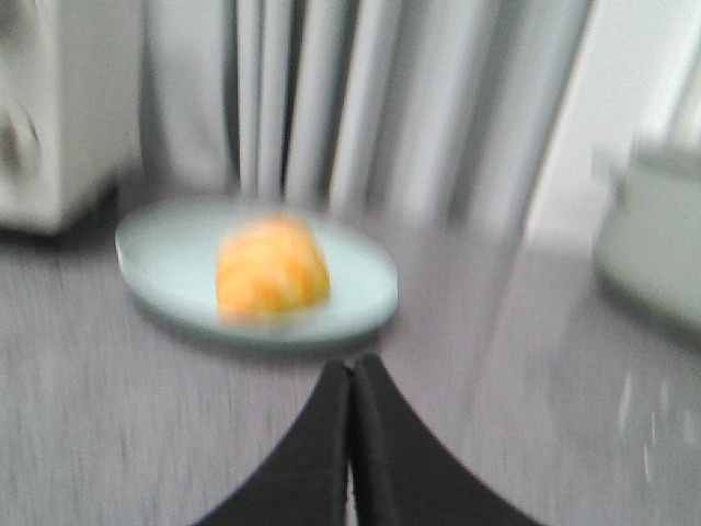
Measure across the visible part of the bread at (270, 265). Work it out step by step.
True span ≈ 8.2 cm
Opposite edges: (216, 281), (322, 252)
Apparent span = √((322 − 216)² + (281 − 252)²) = 110 px
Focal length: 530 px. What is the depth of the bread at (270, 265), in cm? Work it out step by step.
Distance = focal length × true span / apparent span = 530 × 8.2 / 110 = 39.5 cm
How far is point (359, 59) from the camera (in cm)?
65.0
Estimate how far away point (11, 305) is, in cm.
33.3
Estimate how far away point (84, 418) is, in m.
0.256
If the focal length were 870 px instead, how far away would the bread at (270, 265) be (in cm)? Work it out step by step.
Distance = focal length × true span / apparent span = 870 × 8.2 / 110 = 64.9 cm
